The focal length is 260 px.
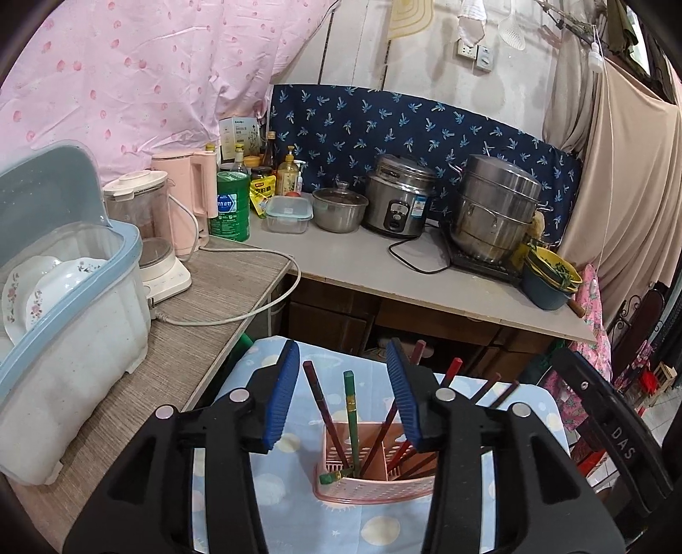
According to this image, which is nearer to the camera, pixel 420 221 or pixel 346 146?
pixel 420 221

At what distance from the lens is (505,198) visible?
2.114 feet

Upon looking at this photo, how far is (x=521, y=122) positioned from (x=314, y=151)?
0.99m

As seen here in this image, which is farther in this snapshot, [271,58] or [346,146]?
[346,146]

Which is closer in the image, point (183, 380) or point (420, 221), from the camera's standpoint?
point (183, 380)

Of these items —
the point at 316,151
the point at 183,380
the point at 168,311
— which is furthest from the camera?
the point at 316,151

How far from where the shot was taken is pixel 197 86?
0.52 metres

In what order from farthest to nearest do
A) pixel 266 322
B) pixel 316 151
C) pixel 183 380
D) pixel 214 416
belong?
pixel 316 151 → pixel 266 322 → pixel 183 380 → pixel 214 416

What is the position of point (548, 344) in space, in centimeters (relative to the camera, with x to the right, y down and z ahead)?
(77.9, 25.7, 73.9)

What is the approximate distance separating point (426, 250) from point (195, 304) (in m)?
0.72

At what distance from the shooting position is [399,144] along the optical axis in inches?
37.62

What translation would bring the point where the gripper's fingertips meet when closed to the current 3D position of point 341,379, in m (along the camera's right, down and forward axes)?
(-0.001, 0.145, 0.301)

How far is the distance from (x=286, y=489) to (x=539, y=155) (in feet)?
4.45

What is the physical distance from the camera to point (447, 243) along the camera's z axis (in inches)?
33.34

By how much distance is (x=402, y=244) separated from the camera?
87.1 cm

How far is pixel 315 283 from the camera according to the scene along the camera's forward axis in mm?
775

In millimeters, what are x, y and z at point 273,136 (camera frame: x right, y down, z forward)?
(-263, -542, 886)

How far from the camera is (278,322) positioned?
2.771 ft

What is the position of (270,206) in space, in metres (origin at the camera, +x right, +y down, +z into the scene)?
(-0.224, -0.218, 0.783)

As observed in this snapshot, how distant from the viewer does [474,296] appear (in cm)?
67.2

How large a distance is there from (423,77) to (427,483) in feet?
4.25

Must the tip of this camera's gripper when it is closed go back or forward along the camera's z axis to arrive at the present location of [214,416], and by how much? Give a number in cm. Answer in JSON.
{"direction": "back", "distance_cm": 6.3}

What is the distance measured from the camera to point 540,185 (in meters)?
0.63

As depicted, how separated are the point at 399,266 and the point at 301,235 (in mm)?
311

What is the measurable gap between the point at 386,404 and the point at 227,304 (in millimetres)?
335

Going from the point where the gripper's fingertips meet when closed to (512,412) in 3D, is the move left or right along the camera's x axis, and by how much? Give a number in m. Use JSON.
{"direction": "right", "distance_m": 0.055}

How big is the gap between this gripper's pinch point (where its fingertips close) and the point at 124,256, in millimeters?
255
